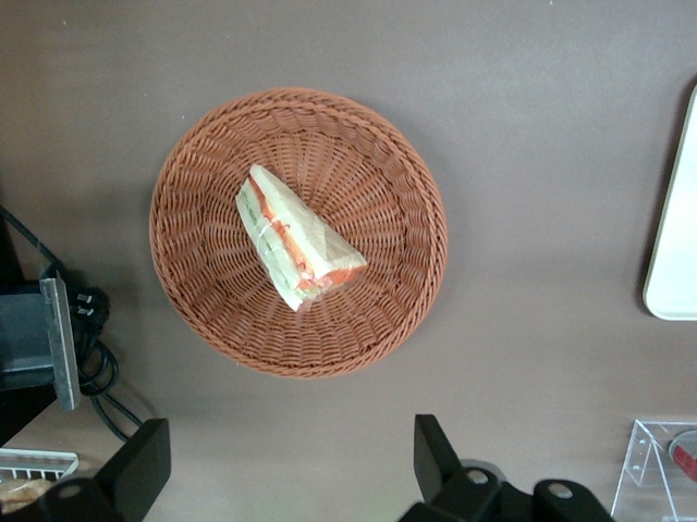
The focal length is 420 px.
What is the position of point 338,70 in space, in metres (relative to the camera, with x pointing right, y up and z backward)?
(-0.013, 0.193, -0.414)

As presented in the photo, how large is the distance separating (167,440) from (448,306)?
39.2 centimetres

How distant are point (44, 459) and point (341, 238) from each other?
1.697 feet

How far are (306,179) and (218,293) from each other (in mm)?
163

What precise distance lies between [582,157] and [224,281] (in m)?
0.404

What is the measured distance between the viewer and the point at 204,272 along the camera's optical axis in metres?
0.466

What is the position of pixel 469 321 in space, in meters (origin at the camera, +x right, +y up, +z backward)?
(0.139, -0.065, -0.495)

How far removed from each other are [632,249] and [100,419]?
0.689 m

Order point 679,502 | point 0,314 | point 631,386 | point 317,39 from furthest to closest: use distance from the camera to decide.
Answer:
point 679,502 → point 631,386 → point 0,314 → point 317,39

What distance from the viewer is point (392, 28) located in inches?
15.80

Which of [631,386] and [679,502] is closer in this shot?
[631,386]

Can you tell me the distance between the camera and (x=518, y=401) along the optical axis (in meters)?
0.528

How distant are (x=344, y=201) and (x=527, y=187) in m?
0.194

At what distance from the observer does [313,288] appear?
1.152 ft

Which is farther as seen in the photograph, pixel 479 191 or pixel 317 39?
pixel 479 191

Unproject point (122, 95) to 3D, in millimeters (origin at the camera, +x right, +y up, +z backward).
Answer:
(-233, 175, -427)

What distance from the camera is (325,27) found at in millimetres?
403

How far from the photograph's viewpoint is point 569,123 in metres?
0.423

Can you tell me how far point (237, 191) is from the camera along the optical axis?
43.6cm

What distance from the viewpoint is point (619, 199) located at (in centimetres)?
44.6

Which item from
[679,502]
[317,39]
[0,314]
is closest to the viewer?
[317,39]

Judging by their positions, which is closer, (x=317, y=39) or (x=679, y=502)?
(x=317, y=39)

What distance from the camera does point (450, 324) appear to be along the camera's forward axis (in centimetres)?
49.7
